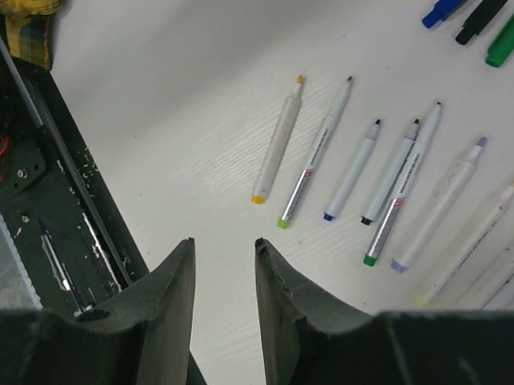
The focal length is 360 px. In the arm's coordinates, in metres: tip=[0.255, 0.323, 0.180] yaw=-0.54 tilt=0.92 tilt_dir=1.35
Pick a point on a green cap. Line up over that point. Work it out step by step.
Green cap: pixel (508, 39)
Where the gripper would land: (301, 217)
Error right in the image ≈ 0.139 m
Error up in the image ≈ 0.124 m
Image right, in the arm's axes = (cos(yaw), sin(yaw)) = (cos(-0.54), sin(-0.54)) = (0.858, -0.514)
Image up, in the arm's axes = (-sin(yaw), cos(yaw)) = (0.514, 0.858)
Move = error right × image right + error up × image up = 0.139 × (0.858, -0.514) + 0.124 × (0.514, 0.858) = (0.183, 0.035) m
Goal = tip + move = (0.255, 0.323) + (0.183, 0.035) = (0.438, 0.358) m
Length of the move = √(0.183² + 0.035²) = 0.186 m
Lined up already (within 0.02 m)? 0.186 ≥ 0.02, so no
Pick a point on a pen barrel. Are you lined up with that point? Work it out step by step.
Pen barrel: pixel (292, 105)
Where the gripper would land: (301, 217)
Error right in the image ≈ -0.008 m
Error up in the image ≈ 0.094 m
Image right, in the arm's axes = (cos(yaw), sin(yaw)) = (cos(-0.54), sin(-0.54)) = (0.858, -0.514)
Image up, in the arm's axes = (-sin(yaw), cos(yaw)) = (0.514, 0.858)
Move = error right × image right + error up × image up = -0.008 × (0.858, -0.514) + 0.094 × (0.514, 0.858) = (0.041, 0.085) m
Goal = tip + move = (0.255, 0.323) + (0.041, 0.085) = (0.296, 0.408) m
Length of the move = √(0.041² + 0.085²) = 0.094 m
Lined up (within 0.02 m)? 0.094 ≥ 0.02, so no
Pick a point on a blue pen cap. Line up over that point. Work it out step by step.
Blue pen cap: pixel (448, 0)
Where the gripper would land: (301, 217)
Error right in the image ≈ 0.104 m
Error up in the image ≈ 0.156 m
Image right, in the arm's axes = (cos(yaw), sin(yaw)) = (cos(-0.54), sin(-0.54)) = (0.858, -0.514)
Image up, in the arm's axes = (-sin(yaw), cos(yaw)) = (0.514, 0.858)
Move = error right × image right + error up × image up = 0.104 × (0.858, -0.514) + 0.156 × (0.514, 0.858) = (0.169, 0.080) m
Goal = tip + move = (0.255, 0.323) + (0.169, 0.080) = (0.424, 0.403) m
Length of the move = √(0.169² + 0.080²) = 0.187 m
Lined up already (within 0.02 m)? 0.187 ≥ 0.02, so no
